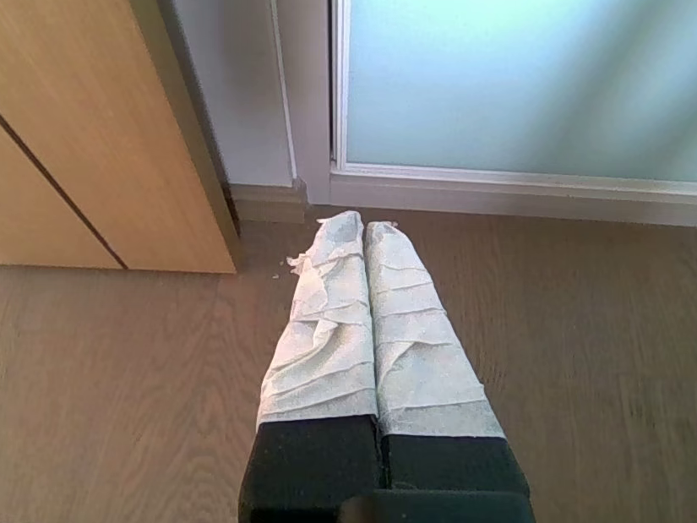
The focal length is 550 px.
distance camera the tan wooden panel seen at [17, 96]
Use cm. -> 41.2
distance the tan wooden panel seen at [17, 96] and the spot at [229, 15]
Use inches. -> 7.7
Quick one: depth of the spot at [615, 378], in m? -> 0.736
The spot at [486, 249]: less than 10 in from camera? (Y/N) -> N
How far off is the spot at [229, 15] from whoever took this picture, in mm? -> 488
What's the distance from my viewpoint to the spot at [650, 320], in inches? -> 30.4
